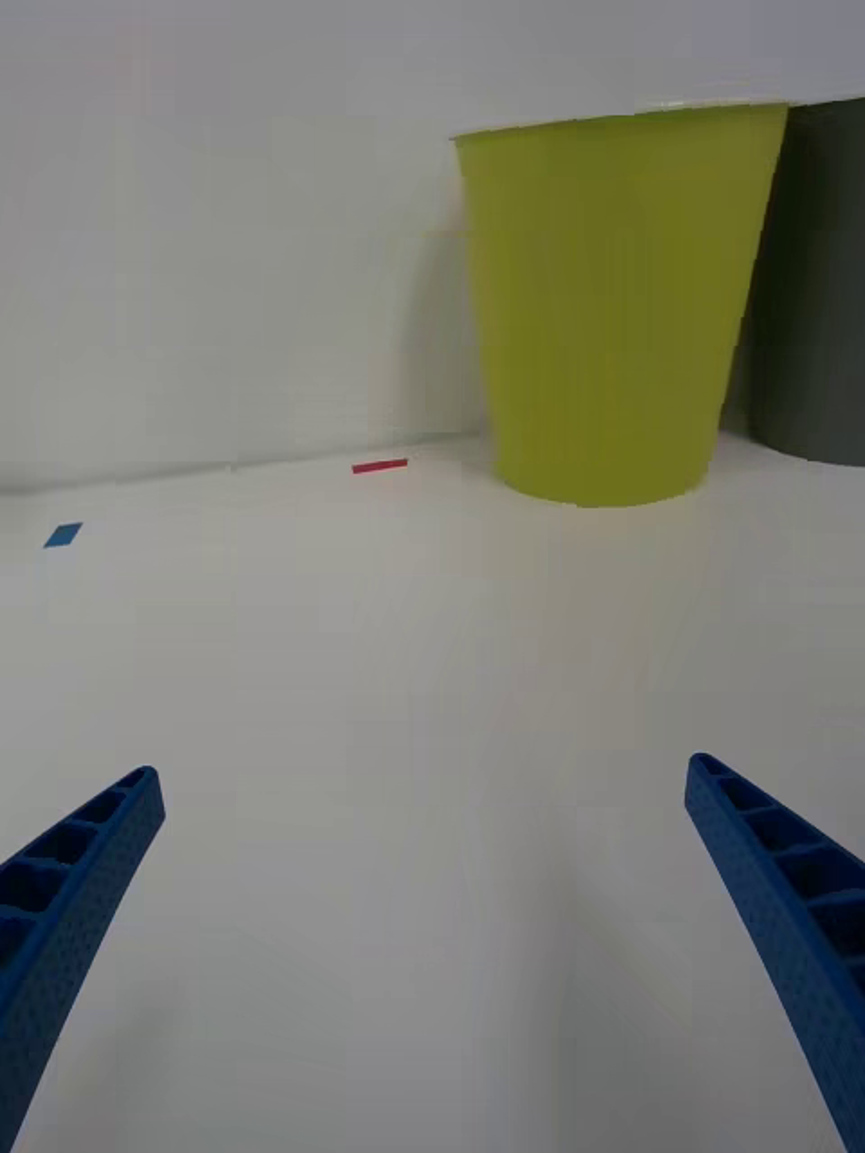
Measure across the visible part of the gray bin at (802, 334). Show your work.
Physical size: about 22.6 cm
Opposite edges: (803, 107), (803, 456)
Apparent size = 456 - 107 = 349 px
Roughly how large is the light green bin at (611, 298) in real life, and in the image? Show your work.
Physical size: about 22.7 cm
Opposite edges: (619, 117), (663, 497)
Apparent size = sqrt((663 - 619)^2 + (497 - 117)^2) = 383 px
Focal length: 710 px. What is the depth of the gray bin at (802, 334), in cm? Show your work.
Distance from the camera = focal length * physical size / apparent size = 710 * 22.6 / 349 = 46.0 cm
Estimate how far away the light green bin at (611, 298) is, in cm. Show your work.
Distance from the camera = focal length * physical size / apparent size = 710 * 22.7 / 383 = 42.1 cm
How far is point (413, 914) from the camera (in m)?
0.23
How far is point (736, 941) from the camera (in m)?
0.21
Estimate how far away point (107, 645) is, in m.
0.38
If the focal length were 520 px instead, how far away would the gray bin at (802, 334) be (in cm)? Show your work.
Distance from the camera = focal length * physical size / apparent size = 520 * 22.6 / 349 = 33.7 cm
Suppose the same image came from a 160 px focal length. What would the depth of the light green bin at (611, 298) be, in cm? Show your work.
Distance from the camera = focal length * physical size / apparent size = 160 * 22.7 / 383 = 9.5 cm
